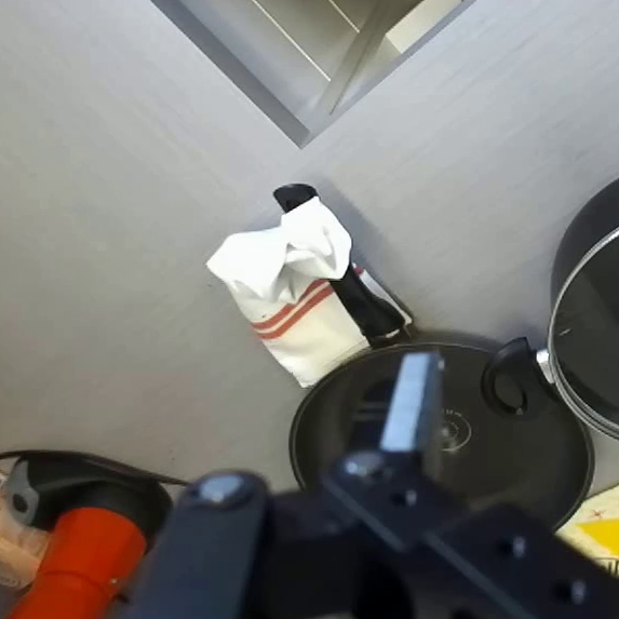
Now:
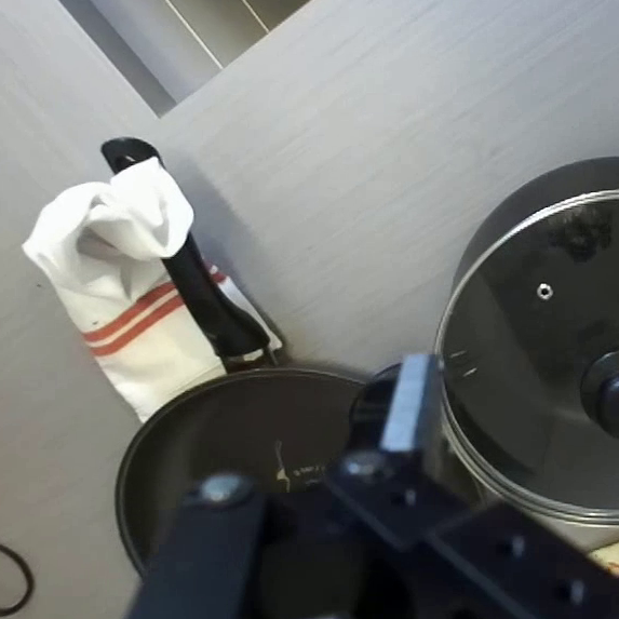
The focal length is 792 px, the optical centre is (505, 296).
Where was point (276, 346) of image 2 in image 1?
[407, 322]
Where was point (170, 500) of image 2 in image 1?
[328, 449]
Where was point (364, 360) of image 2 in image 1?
[477, 326]
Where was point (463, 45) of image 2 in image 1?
[552, 72]
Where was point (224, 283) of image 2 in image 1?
[362, 276]
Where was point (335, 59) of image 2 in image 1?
[445, 92]
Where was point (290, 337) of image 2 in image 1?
[416, 313]
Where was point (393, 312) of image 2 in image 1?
[500, 287]
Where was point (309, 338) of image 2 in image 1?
[432, 312]
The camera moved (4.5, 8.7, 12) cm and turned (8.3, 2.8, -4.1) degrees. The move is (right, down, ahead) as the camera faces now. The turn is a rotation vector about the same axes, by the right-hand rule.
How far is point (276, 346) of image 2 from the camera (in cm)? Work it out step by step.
Same point in image 1: (407, 322)
Lens distortion: small
Without the rotation = (407, 322) rotated by (-8.3, -2.8, 4.1) degrees = (360, 430)
Shift in x = 360 − 276 = 84 px
Pixels from centre = 360 − 505 = -145 px
Depth = (focal length × move right − pixels from centre × move ahead) ÷ shift = (792 × 4.5 − (-145) × 12) ÷ 84 = (3564 − (-1740)) ÷ 84 = 5304 ÷ 84 = 63.1 cm
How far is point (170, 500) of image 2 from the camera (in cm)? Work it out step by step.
Same point in image 1: (328, 449)
Lens distortion: small
Without the rotation = (328, 449) rotated by (-8.3, -2.8, 4.1) degrees = (264, 560)
Shift in x = 264 − 170 = 94 px
Pixels from centre = 264 − 505 = -241 px
Depth = (focal length × move right − pixels from centre × move ahead) ÷ shift = (792 × 4.5 − (-241) × 12) ÷ 94 = (3564 − (-2892)) ÷ 94 = 6456 ÷ 94 = 68.7 cm
